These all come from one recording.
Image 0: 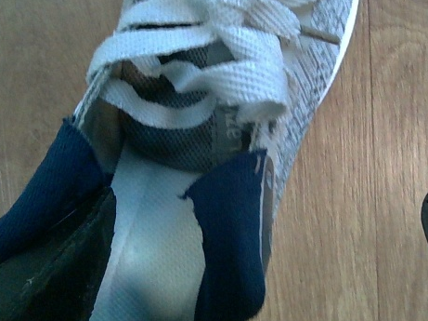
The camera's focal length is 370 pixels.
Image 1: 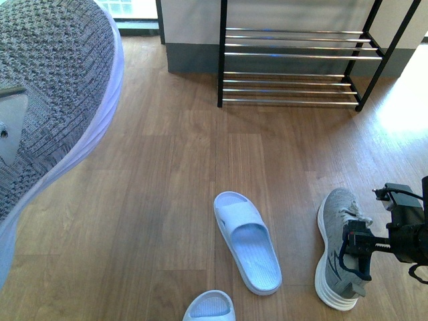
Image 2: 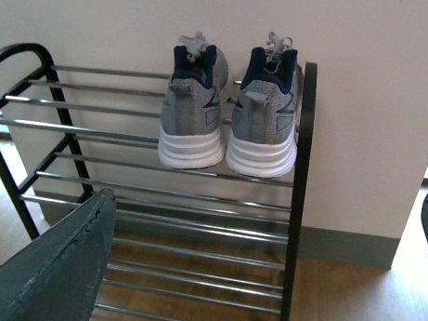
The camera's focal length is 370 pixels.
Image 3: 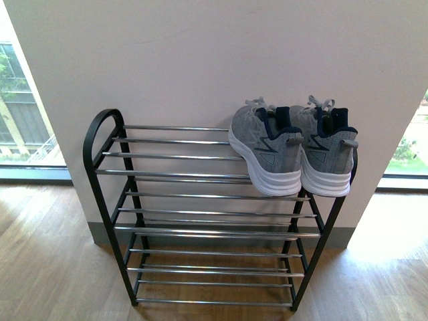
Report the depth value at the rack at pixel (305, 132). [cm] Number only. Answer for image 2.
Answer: 45.7
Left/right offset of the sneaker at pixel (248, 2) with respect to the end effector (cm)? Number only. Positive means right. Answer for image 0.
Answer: -0.6
